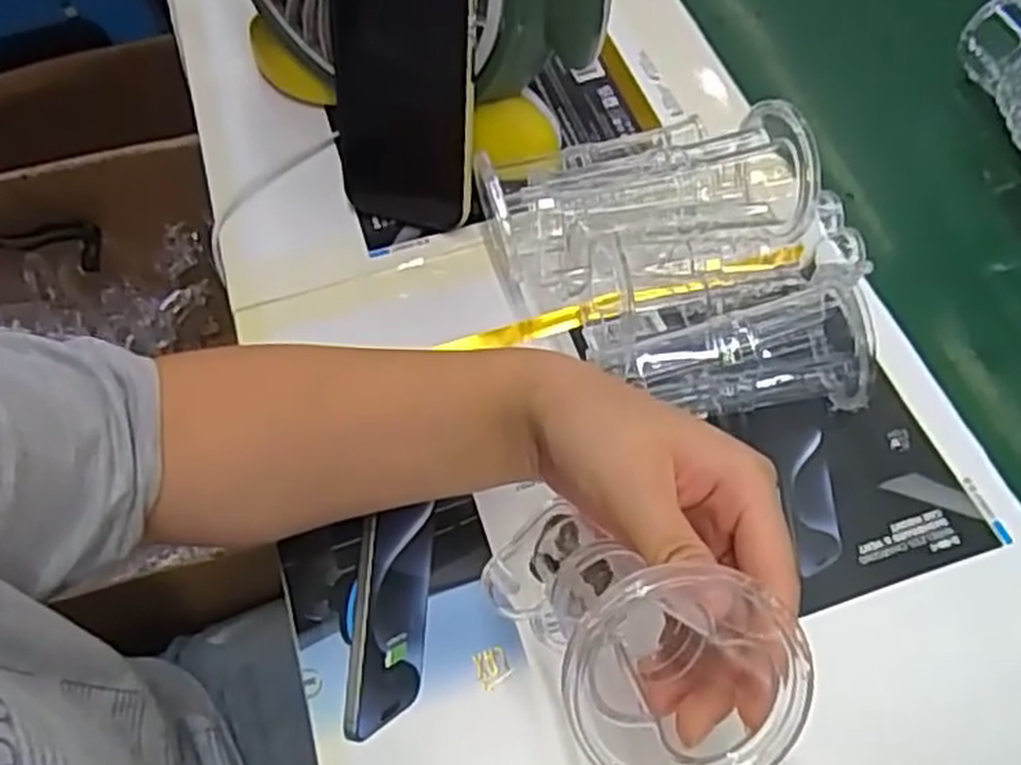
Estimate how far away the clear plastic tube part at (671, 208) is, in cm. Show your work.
Edges: (495, 257), (820, 173)
Real size ~ 17.2 cm
Apparent size = sqrt((820 - 495)**2 + (257 - 173)**2) = 336 px
Focal length ~ 850 px
Distance from the camera = focal length * real size / apparent size = 850 * 17.2 / 336 = 43.5 cm
